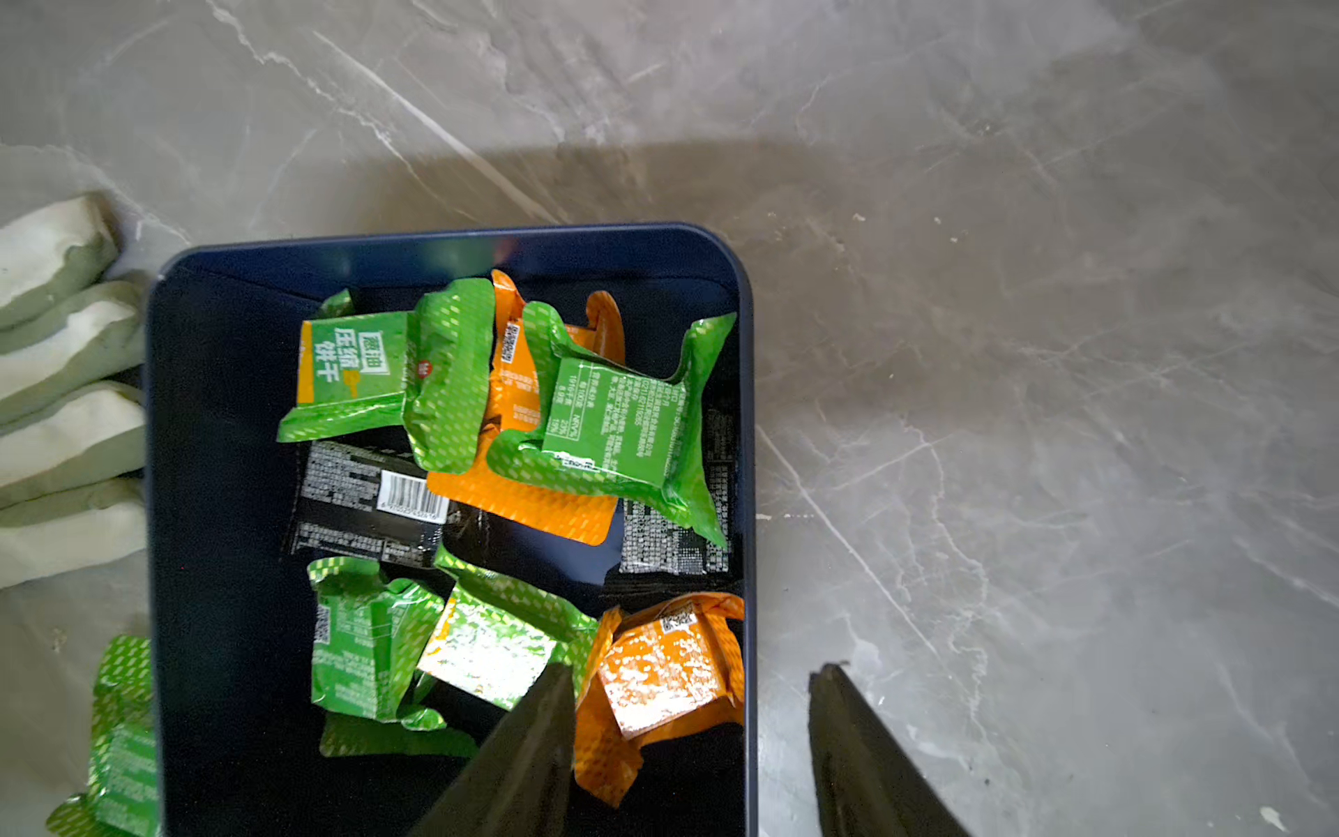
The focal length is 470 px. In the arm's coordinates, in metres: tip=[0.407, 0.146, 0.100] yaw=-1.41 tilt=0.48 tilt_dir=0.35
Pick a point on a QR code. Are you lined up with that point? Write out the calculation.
QR code: pixel (323, 612)
Going straight down, the gripper lands at: (699, 571)
Error right in the image ≈ -0.146 m
Error up in the image ≈ -0.019 m
Image right, in the arm's axes = (cos(yaw), sin(yaw)) = (cos(-1.41), sin(-1.41)) = (0.160, -0.987)
Image up, in the arm's axes = (-sin(yaw), cos(yaw)) = (0.987, 0.160)
Move = error right × image right + error up × image up = -0.146 × (0.160, -0.987) + (-0.019) × (0.987, 0.160) = (-0.042, 0.141) m
New position = tip + move = (0.407, 0.146) + (-0.042, 0.141) = (0.365, 0.287) m
Length of the move = √((-0.042)² + 0.141²) = 0.147 m
Lined up (within 0.02 m)? 0.147 ≥ 0.02, so no
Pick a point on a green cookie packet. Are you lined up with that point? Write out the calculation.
Green cookie packet: pixel (509, 629)
Going straight down, the gripper lands at: (699, 571)
Error right in the image ≈ -0.069 m
Error up in the image ≈ -0.021 m
Image right, in the arm's axes = (cos(yaw), sin(yaw)) = (cos(-1.41), sin(-1.41)) = (0.160, -0.987)
Image up, in the arm's axes = (-sin(yaw), cos(yaw)) = (0.987, 0.160)
Move = error right × image right + error up × image up = -0.069 × (0.160, -0.987) + (-0.021) × (0.987, 0.160) = (-0.032, 0.065) m
New position = tip + move = (0.407, 0.146) + (-0.032, 0.065) = (0.375, 0.211) m
Length of the move = √((-0.032)² + 0.065²) = 0.072 m
Lined up (within 0.02 m)? 0.072 ≥ 0.02, so no
